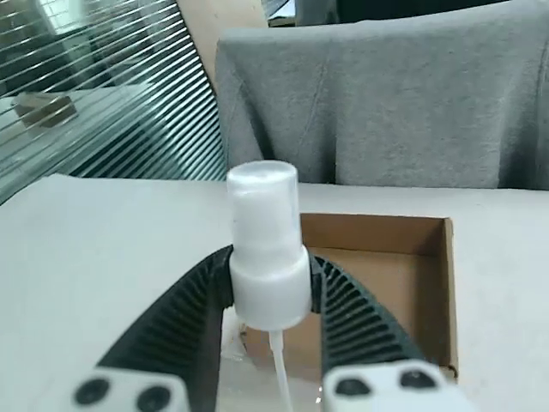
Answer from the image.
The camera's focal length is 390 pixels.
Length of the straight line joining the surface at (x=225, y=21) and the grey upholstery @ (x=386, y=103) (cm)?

87.2 cm.

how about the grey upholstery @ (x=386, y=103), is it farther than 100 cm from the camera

No.

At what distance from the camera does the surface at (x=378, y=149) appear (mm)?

483 mm.

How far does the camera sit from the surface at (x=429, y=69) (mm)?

423 mm.

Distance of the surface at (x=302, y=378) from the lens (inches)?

11.9 in.

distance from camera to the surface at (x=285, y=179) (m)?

0.111 m.

